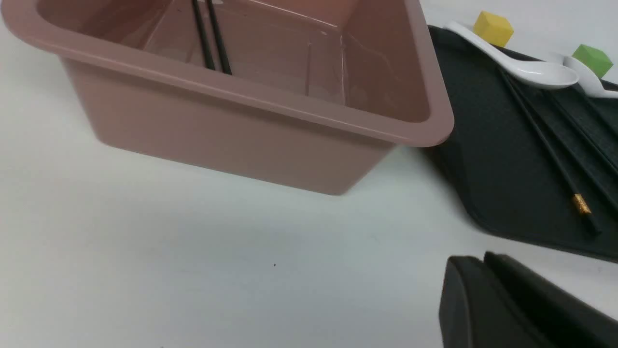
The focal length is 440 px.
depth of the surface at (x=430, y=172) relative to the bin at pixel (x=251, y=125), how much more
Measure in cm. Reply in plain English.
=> Along the optical axis, the surface at (x=430, y=172) lies beyond the bin at pixel (x=251, y=125) by 12.1 cm.
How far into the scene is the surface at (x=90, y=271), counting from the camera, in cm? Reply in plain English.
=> In this image, the depth of the surface at (x=90, y=271) is roughly 21.2 cm.
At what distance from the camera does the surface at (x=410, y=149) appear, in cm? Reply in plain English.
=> The surface at (x=410, y=149) has a depth from the camera of 36.1 cm.
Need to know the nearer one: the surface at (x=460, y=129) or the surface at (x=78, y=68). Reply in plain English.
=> Of the surface at (x=460, y=129) and the surface at (x=78, y=68), the lower depth value goes to the surface at (x=78, y=68).
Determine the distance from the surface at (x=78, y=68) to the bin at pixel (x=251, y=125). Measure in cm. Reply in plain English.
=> The surface at (x=78, y=68) and the bin at pixel (x=251, y=125) sit about 8.3 cm from each other.
